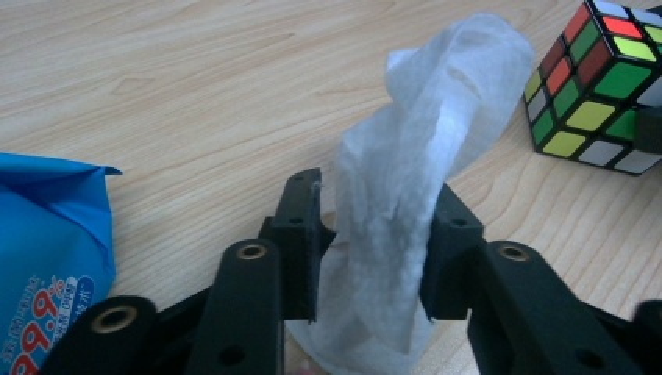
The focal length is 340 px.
Query: Report the depth value at the point at (519, 313). I need it in mm. Reply in plain English.
Result: I'd say 53mm.
Query: Compute the depth of the wipe seen at (414, 203) in camera coordinates. I need it in mm. Reply in plain English.
Result: Estimated at 81mm.
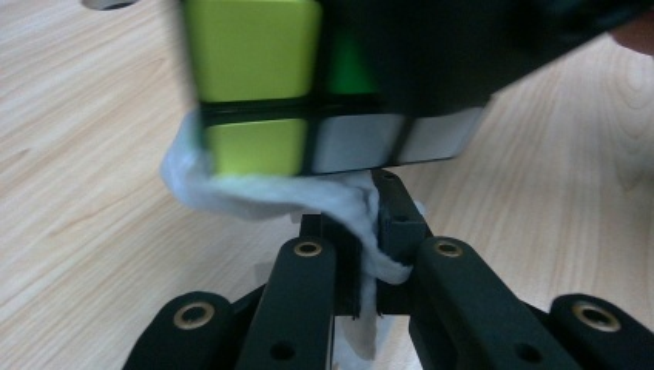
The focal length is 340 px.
Query: Report the depth value at the point at (82, 164). I need it in mm. Reply in plain English.
Result: I'd say 174mm.
Query: Compute the depth of the point at (42, 134) in camera coordinates. I need it in mm. Reply in plain English.
Result: Estimated at 185mm.
